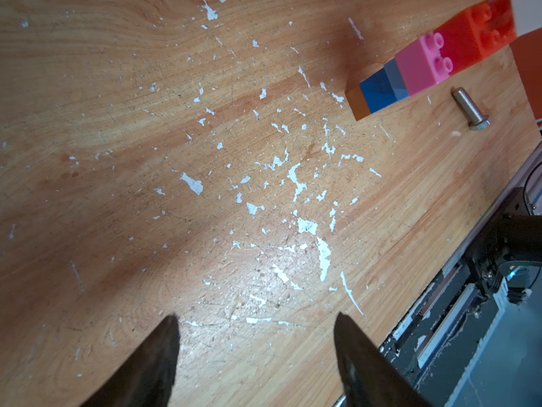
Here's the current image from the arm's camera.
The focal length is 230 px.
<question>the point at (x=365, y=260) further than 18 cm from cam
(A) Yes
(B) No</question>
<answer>(A)</answer>
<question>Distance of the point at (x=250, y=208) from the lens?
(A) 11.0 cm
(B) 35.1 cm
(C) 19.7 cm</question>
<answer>(C)</answer>
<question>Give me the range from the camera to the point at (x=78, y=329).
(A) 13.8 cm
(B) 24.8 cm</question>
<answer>(A)</answer>
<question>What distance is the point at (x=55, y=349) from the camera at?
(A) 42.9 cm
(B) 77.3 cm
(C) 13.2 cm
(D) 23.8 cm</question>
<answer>(C)</answer>
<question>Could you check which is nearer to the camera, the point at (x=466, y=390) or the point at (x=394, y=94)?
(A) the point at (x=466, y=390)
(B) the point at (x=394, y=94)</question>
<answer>(B)</answer>
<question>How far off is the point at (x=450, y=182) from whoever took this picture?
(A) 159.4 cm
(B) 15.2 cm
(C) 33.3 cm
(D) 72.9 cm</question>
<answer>(C)</answer>
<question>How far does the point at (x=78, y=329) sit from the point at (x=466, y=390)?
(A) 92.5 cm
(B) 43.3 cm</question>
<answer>(B)</answer>
